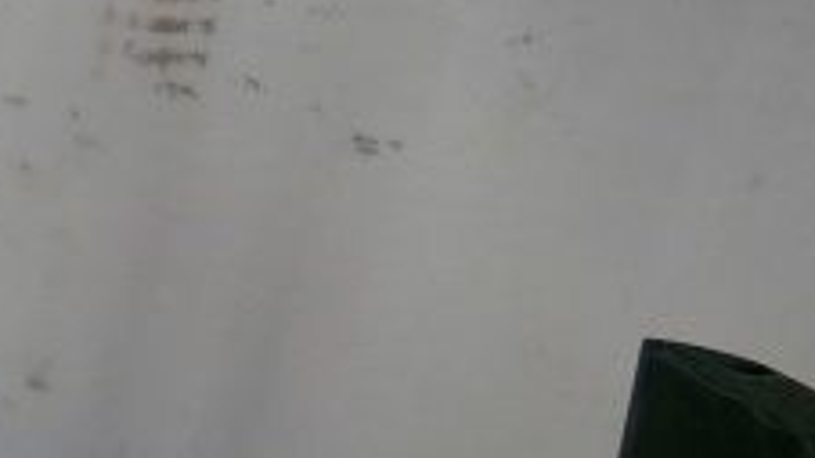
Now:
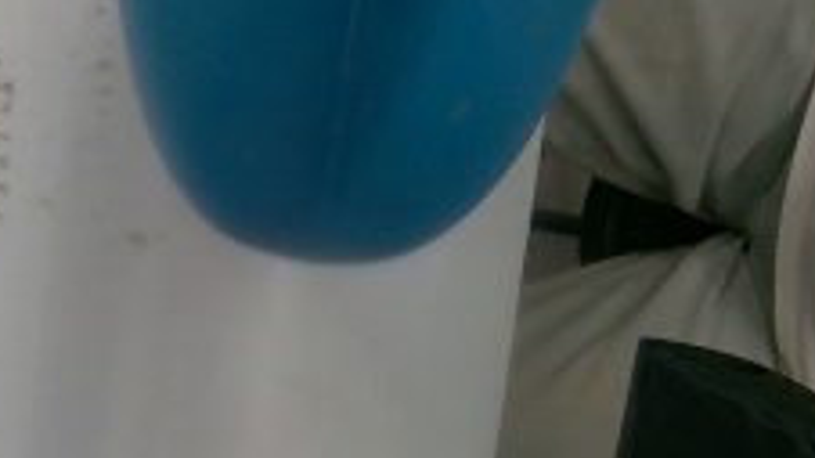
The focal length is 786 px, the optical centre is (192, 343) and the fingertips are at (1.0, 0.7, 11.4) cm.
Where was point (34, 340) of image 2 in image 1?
[209, 256]
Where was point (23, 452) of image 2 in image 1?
[170, 398]
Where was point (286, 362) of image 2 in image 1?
[533, 324]
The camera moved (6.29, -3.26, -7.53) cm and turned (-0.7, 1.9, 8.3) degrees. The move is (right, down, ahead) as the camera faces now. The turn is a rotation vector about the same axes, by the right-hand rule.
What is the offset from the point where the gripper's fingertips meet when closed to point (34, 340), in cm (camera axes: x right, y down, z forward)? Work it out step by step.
Match in image 1: (209, 256)
Lens distortion: small
Corrected for the turn = (209, 256) rotated by (0.7, -1.9, -8.3) degrees = (170, 247)
Shift in x = 170 - 34 = 136 px
Pixels from centre = 170 - 192 = -22 px
Depth = (focal length * move right - pixels from centre * move ahead) / shift = (786 * 6.29 - (-22) * (-7.53)) / 136 = (4943.94 - 165.66) / 136 = 4778.28 / 136 = 35.1 cm
Right of the camera = (x - centre x) * depth / focal length = (34 - 192) * 35.1 / 786 = -7.1 cm
Down from the camera = (y - centre y) * depth / focal length = (340 - 343) * 35.1 / 786 = -0.1 cm
From the fingertips = (right, down, depth) - fingertips = (-7.1, -0.1, 35.1) - (1.0, 0.7, 11.4) = (-8.1, -0.8, 23.7) cm
Would the fingertips close on that exact spot? no
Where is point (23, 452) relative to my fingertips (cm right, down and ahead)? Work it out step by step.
Match in image 1: (170, 398)
Lens distortion: small
Corrected for the turn = (170, 398) rotated by (0.7, -1.9, -8.3) degrees = (151, 393)
Shift in x = 151 - 23 = 128 px
Pixels from centre = 151 - 192 = -41 px
Depth = (focal length * move right - pixels from centre * move ahead) / shift = (786 * 6.29 - (-41) * (-7.53)) / 128 = (4943.94 - 308.73) / 128 = 4635.21 / 128 = 36.2 cm
Right of the camera = (x - centre x) * depth / focal length = (23 - 192) * 36.2 / 786 = -7.8 cm
Down from the camera = (y - centre y) * depth / focal length = (452 - 343) * 36.2 / 786 = 5.0 cm
From the fingertips = (right, down, depth) - fingertips = (-7.8, 5.0, 36.2) - (1.0, 0.7, 11.4) = (-8.8, 4.3, 24.8) cm
Would the fingertips close on that exact spot? no
